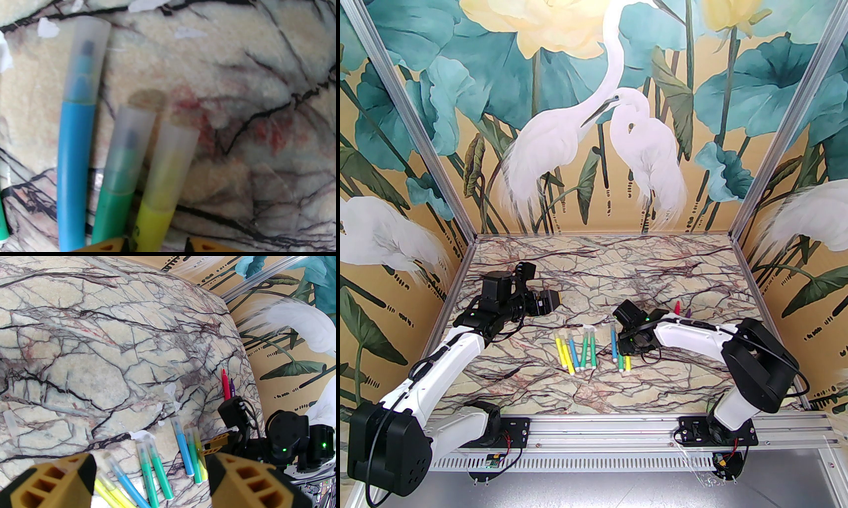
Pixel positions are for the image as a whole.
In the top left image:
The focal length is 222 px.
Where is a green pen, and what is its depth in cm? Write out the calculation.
Location: (111, 213)
Edges: (103, 172), (137, 180)
Apparent size = √((137 - 103)² + (180 - 172)²) = 35 px
Physical size ≈ 1.5 cm
Distance = focal length × physical size / apparent size = 222 × 1.5 / 35 = 9.5 cm
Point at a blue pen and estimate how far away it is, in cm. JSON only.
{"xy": [74, 164], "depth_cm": 8.9}
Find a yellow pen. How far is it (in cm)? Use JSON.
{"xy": [148, 229], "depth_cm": 8.7}
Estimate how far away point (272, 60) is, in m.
0.08
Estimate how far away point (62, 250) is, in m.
0.10
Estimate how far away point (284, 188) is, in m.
0.09
